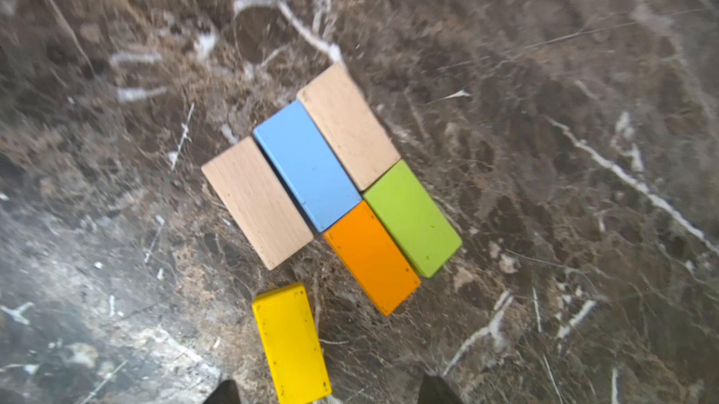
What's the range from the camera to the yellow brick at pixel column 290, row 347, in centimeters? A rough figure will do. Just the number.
15
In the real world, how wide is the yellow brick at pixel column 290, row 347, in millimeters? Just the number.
29
